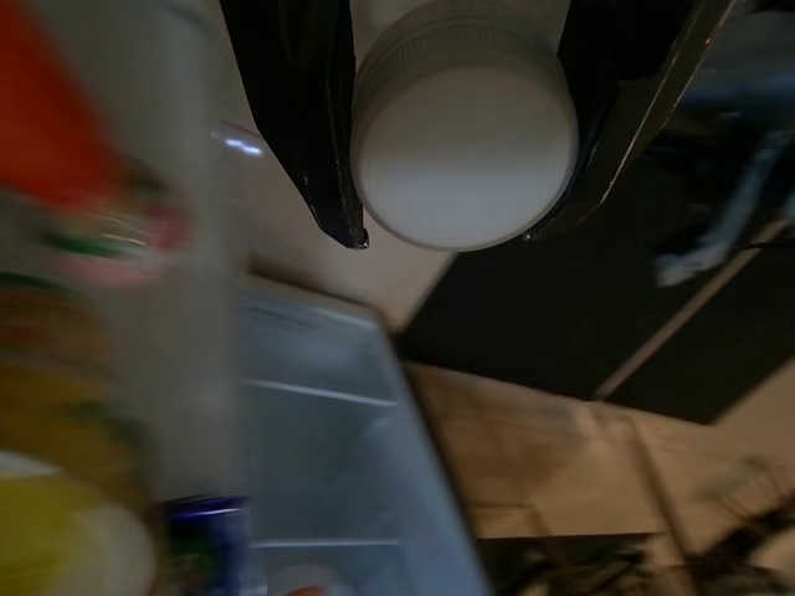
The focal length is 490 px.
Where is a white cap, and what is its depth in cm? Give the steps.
Position in the image: (466, 149)
Edge pixels: (353, 126), (576, 126)
Size in pixels = 576 - 353 = 223 px
Physical size: about 3.2 cm
Depth = focal length * physical size / size in pixels = 490 * 3.2 / 223 = 7.0 cm
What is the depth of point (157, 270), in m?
0.18
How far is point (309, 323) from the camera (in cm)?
98.5
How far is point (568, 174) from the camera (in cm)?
7.5
